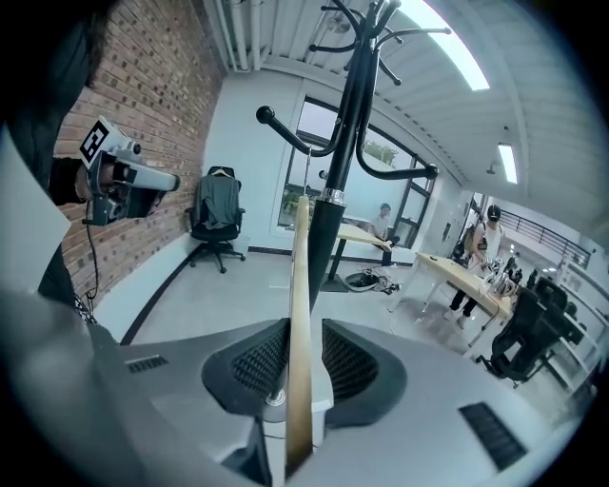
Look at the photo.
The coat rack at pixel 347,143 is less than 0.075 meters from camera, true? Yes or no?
no
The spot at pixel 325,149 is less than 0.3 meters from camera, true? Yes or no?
yes
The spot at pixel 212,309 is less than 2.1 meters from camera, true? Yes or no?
yes
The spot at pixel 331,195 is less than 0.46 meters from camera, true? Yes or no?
yes
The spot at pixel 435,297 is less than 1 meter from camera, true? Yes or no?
no
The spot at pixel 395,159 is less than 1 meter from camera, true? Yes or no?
no
